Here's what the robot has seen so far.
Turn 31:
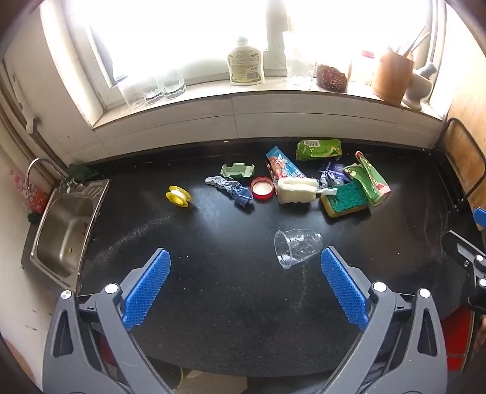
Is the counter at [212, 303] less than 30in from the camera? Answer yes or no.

Yes.

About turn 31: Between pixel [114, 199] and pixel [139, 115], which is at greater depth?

Pixel [114, 199].

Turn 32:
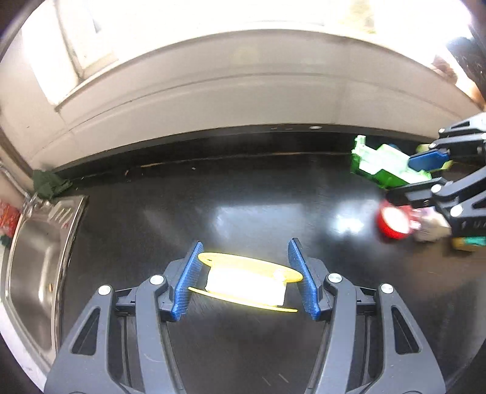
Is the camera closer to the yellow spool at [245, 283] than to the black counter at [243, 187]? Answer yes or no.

Yes.

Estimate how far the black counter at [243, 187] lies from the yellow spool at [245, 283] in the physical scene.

About 6.5in.

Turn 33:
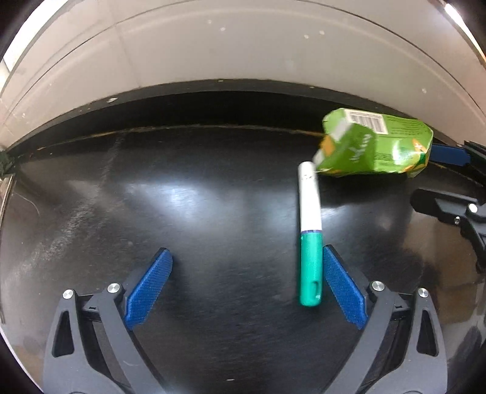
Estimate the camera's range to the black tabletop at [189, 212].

About 5.3in.

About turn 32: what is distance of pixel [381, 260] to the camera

About 6.3in.

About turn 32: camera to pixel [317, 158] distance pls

About 9.8in.

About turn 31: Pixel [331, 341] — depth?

About 9.1in.

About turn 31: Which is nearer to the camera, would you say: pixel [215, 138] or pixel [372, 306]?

Pixel [372, 306].

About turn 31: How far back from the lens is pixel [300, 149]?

About 16.6in.

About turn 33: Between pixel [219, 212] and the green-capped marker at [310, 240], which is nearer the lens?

The green-capped marker at [310, 240].

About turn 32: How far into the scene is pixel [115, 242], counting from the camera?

About 8.1in.

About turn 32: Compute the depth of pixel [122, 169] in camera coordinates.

About 11.1in.

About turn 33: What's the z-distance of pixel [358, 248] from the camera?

About 4.8in.

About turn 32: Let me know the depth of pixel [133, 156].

About 10.4in.

